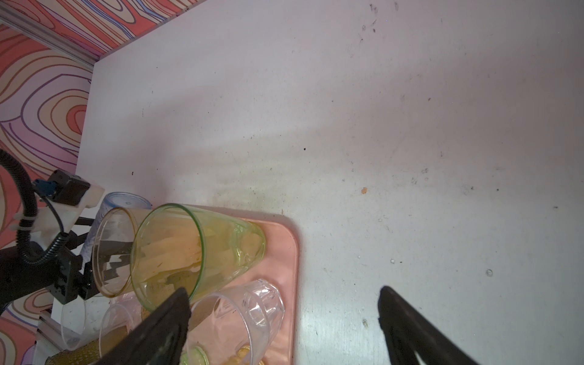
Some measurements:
whats the distance to the pink tray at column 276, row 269 from the gripper fingers
Round it. Reply in plain English.
The gap from the gripper tips to the pink tray is around 19 centimeters.
